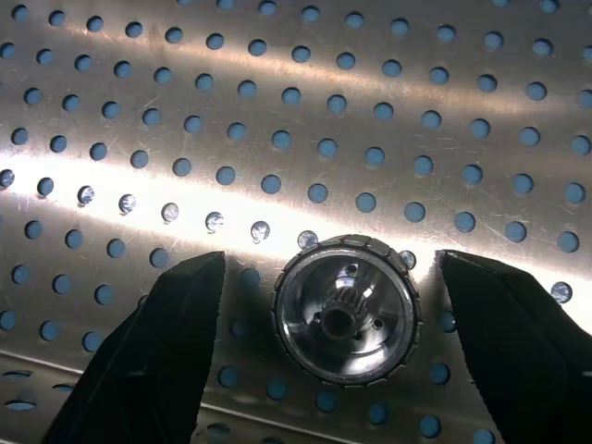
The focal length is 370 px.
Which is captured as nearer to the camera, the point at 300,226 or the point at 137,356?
the point at 137,356

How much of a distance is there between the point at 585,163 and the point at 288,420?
0.124 metres

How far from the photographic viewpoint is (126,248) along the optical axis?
119mm

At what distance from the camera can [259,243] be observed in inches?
4.59

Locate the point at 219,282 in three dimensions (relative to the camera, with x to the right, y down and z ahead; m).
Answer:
(-0.019, 0.016, 0.097)

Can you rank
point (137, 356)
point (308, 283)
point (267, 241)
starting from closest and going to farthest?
point (137, 356) < point (308, 283) < point (267, 241)

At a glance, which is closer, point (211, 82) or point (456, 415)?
point (456, 415)

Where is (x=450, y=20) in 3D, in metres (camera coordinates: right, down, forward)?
(0.056, -0.070, 0.125)

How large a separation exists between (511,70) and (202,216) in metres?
0.114

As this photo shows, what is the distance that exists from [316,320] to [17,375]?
0.099m

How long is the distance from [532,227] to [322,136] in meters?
0.072

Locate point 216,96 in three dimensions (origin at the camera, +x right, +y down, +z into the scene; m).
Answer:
(-0.025, -0.043, 0.125)

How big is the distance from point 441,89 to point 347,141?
1.44 inches

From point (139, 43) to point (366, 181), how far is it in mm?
95

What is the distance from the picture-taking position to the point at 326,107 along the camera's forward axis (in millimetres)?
122

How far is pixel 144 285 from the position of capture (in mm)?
117

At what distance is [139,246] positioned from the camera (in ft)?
0.389

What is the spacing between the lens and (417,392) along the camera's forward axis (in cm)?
10.6

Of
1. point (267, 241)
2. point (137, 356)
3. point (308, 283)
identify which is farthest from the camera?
point (267, 241)

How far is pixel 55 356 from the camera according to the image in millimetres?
115

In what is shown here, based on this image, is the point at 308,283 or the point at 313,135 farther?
the point at 313,135

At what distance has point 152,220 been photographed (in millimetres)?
120

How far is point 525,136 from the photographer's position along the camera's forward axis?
0.385 ft
